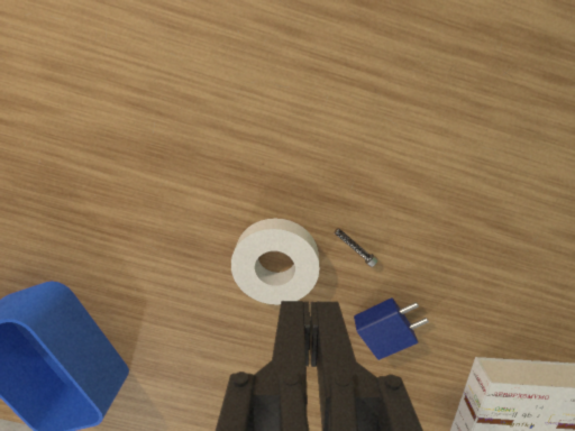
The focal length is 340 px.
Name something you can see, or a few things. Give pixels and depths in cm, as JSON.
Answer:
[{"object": "tray", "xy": [70, 348], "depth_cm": 28.9}, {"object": "bolt", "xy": [357, 248], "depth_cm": 26.8}, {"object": "plug", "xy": [388, 328], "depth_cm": 27.9}]

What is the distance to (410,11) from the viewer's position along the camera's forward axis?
0.208 meters

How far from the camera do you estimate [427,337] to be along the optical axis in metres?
0.309

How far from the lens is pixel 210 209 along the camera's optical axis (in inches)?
10.58

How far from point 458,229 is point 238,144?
18.1cm

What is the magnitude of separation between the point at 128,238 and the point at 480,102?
28.2 cm

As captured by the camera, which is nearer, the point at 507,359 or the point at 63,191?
the point at 63,191

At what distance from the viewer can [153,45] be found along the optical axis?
22.3 cm

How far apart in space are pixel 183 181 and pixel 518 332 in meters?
0.315

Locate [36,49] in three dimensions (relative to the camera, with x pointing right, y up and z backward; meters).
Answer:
(-0.168, 0.111, -0.228)

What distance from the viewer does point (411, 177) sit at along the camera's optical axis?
250mm

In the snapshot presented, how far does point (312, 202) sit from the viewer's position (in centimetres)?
26.2

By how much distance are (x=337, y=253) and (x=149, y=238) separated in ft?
0.509

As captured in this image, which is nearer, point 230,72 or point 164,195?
point 230,72

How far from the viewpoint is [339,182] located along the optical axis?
10.02 inches

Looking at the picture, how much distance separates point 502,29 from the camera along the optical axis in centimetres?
21.0

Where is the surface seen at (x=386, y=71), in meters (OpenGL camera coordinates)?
(0.065, 0.094, -0.222)

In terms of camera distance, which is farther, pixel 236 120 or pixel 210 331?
pixel 210 331
